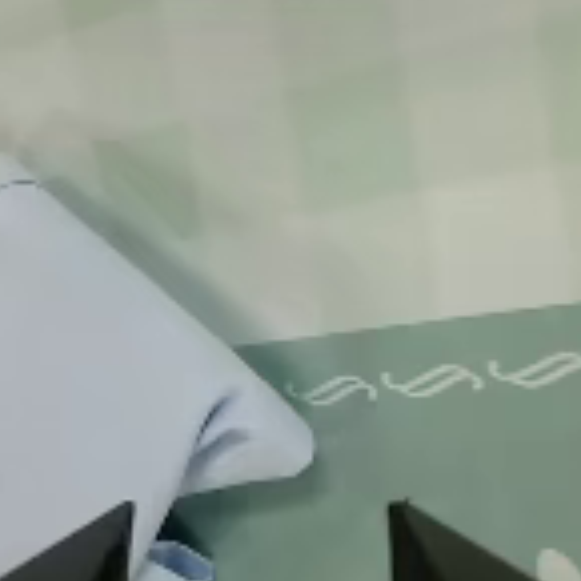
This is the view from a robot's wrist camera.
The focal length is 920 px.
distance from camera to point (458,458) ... 12 inches
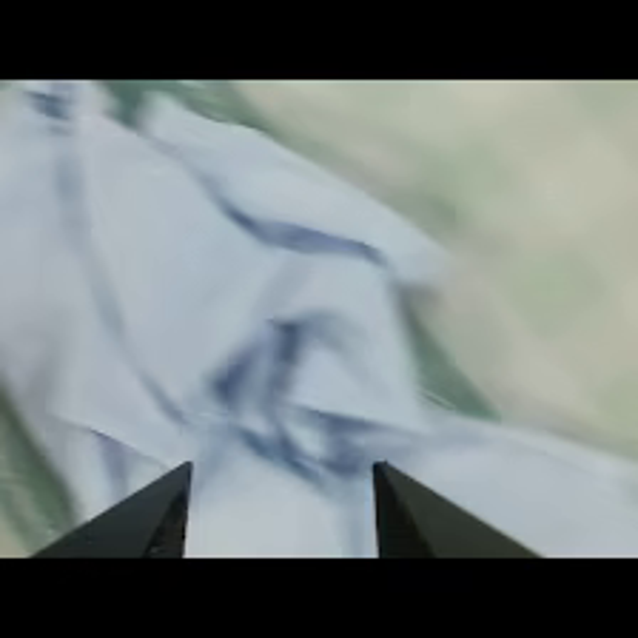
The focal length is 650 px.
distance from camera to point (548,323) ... 13 inches
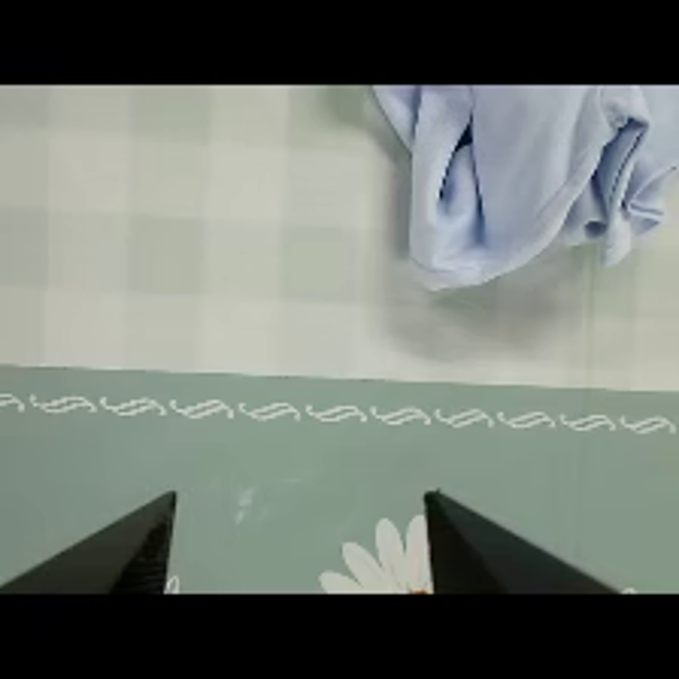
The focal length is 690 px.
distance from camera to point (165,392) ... 14 inches
